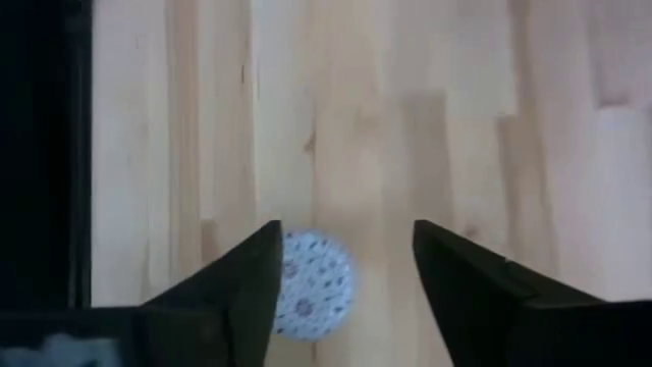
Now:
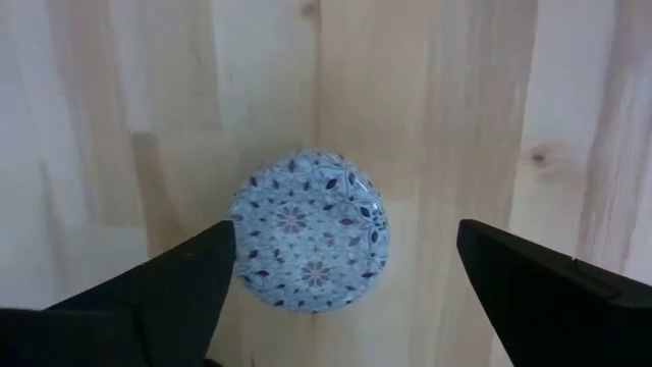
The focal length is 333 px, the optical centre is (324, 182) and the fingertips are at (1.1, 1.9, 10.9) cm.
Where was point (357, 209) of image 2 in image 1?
[327, 262]
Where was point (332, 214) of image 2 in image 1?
[312, 265]
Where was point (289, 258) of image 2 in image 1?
[288, 295]
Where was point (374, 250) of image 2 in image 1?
[341, 290]
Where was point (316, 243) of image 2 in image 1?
[304, 285]
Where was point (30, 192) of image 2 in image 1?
[135, 259]
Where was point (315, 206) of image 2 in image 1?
[303, 260]
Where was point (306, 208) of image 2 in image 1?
[297, 261]
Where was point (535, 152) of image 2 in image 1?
[467, 231]
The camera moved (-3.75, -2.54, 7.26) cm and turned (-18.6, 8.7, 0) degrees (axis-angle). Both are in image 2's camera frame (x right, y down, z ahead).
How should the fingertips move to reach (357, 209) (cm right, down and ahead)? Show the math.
In image 1: (327, 262)
Lens distortion: small
With the camera's turn undone = (327, 262) rotated by (18.6, -8.7, 0) degrees = (276, 152)
Disparity in x = 276 − 357 = -81 px
Pixels from centre = 276 − 324 = -48 px
Depth = (focal length × move right − pixels from centre × move ahead) ÷ disparity = (333 × (-3.75) − (-48) × 7.26) ÷ (-81) = (-1248.75 − (-348.48)) ÷ (-81) = -900.27 ÷ (-81) = 11.1 cm
Right of the camera = (x − centre x) × depth ÷ focal length = (357 − 324) × 11.1 ÷ 333 = 1.1 cm
Down from the camera = (y − centre y) × depth ÷ focal length = (209 − 182) × 11.1 ÷ 333 = 0.9 cm
Offset = (right, down, depth) − fingertips = (1.1, 0.9, 11.1) − (1.1, 1.9, 10.9) = (0.0, -1.0, 0.2) cm
Would the fingertips close on that exact spot? maybe
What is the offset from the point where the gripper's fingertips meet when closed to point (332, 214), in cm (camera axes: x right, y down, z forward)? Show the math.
In image 1: (312, 265)
Lens distortion: small
With the camera's turn undone = (312, 265) rotated by (18.6, -8.7, 0) degrees = (261, 155)
Disparity in x = 261 − 332 = -71 px
Pixels from centre = 261 − 324 = -63 px
Depth = (focal length × move right − pixels from centre × move ahead) ÷ disparity = (333 × (-3.75) − (-63) × 7.26) ÷ (-71) = (-1248.75 − (-457.38)) ÷ (-71) = -791.37 ÷ (-71) = 11.1 cm
Right of the camera = (x − centre x) × depth ÷ focal length = (332 − 324) × 11.1 ÷ 333 = 0.3 cm
Down from the camera = (y − centre y) × depth ÷ focal length = (214 − 182) × 11.1 ÷ 333 = 1.1 cm
Offset = (right, down, depth) − fingertips = (0.3, 1.1, 11.1) − (1.1, 1.9, 10.9) = (-0.8, -0.8, 0.2) cm
Would the fingertips close on that exact spot? maybe
